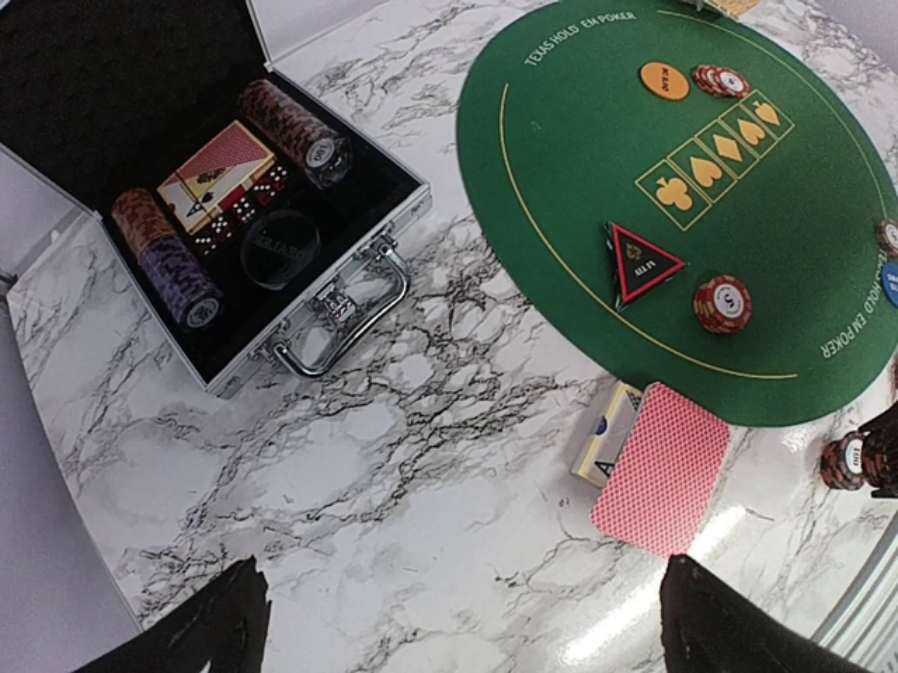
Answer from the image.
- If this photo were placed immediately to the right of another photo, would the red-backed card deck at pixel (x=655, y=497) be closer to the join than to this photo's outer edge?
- No
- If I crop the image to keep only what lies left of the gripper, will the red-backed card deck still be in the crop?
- No
